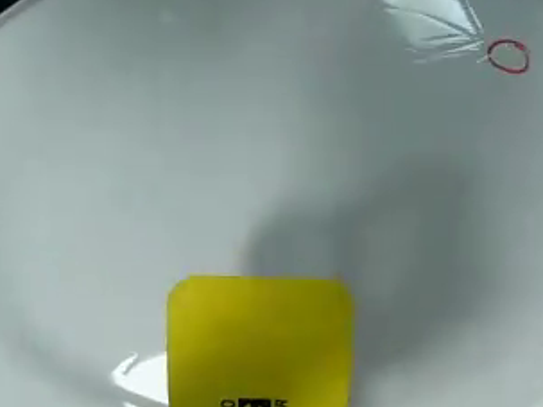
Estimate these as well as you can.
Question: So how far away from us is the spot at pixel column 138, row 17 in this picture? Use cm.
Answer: 18.3 centimetres

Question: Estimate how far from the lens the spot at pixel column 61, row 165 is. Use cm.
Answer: 17.0 centimetres

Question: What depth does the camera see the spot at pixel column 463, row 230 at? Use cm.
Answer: 16.1 centimetres

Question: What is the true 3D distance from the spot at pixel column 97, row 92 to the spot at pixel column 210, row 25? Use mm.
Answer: 67 millimetres

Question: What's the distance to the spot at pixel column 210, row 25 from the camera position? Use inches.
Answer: 7.1 inches

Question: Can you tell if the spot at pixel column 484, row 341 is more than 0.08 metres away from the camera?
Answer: yes

